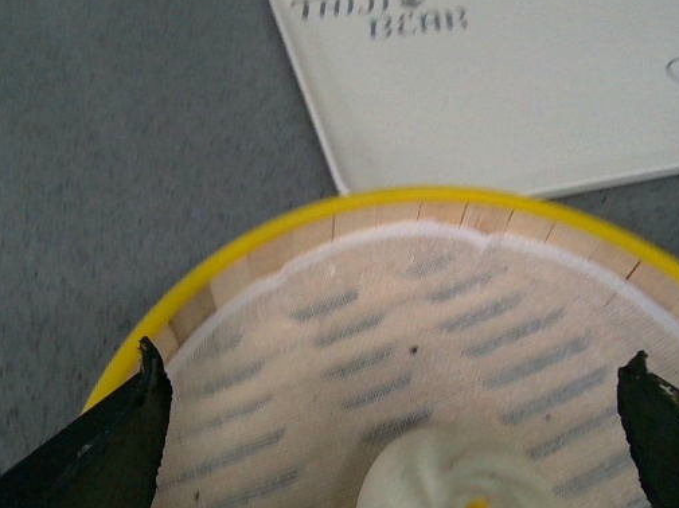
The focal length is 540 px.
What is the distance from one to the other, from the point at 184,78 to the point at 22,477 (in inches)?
12.97

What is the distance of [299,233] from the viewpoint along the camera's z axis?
192 millimetres

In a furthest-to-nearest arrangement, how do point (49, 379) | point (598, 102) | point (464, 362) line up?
point (598, 102) → point (49, 379) → point (464, 362)

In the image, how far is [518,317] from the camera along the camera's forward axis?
0.21 meters

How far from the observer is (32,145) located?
1.031 feet

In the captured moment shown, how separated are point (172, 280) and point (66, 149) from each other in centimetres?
12.7

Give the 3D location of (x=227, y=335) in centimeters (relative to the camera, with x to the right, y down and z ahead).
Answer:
(-4.0, 2.9, 19.0)

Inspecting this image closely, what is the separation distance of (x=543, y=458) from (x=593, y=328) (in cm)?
5.7

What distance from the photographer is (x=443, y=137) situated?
12.68 inches

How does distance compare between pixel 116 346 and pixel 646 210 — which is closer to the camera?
pixel 116 346

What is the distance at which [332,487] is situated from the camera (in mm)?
167

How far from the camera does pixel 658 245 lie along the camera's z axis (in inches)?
10.79

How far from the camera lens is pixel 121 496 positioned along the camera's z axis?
8.0 centimetres

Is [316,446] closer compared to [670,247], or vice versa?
[316,446]

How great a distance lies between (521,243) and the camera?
211 millimetres

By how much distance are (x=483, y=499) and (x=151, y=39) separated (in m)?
0.38

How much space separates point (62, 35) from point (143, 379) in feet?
1.30

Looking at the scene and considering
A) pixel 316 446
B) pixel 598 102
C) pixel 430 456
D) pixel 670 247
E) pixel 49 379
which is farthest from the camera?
pixel 598 102

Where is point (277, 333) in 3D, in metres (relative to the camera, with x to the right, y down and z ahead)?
(-0.023, 0.030, 0.198)

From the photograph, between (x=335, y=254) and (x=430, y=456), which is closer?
(x=430, y=456)

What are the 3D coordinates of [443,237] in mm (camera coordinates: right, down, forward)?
(41, -7, 213)

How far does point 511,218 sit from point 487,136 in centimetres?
13.5

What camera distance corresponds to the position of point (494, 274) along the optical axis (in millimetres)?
216
